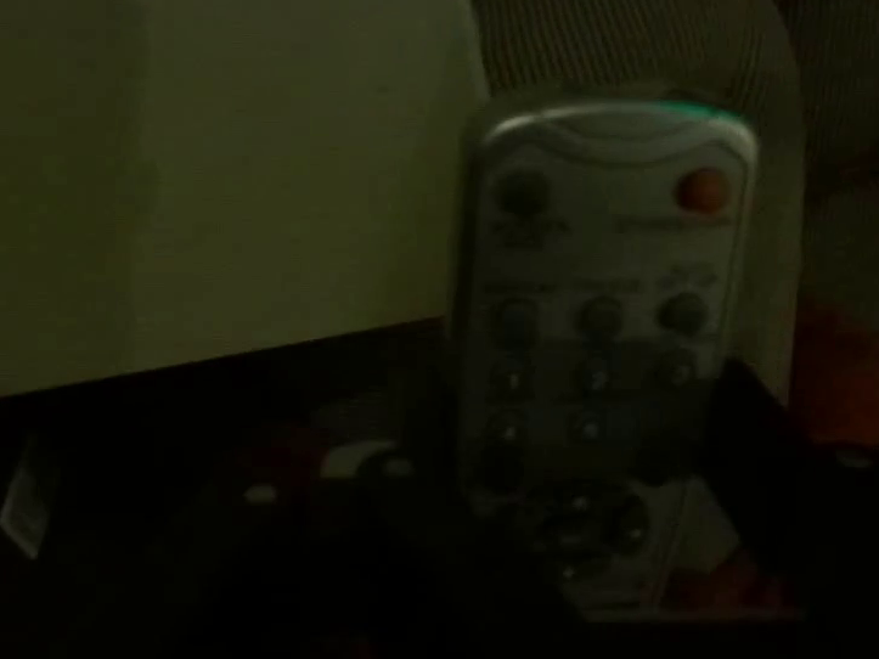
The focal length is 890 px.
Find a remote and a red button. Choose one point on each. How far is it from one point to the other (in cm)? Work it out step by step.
Remote: pixel (609, 178), depth ≈ 14.0 cm
Red button: pixel (702, 187), depth ≈ 14.2 cm
Offset across the image ≈ 1.5 cm
Depth offset = 14.2 - 14.0 = 0.2 cm
Straight-line distance = sqrt(offset across the image^2 + depth offset^2) = sqrt(1.5^2 + 0.2^2) = 1.5 cm
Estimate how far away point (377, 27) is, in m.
0.240
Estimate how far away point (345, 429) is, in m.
0.498
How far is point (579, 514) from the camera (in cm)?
16.1
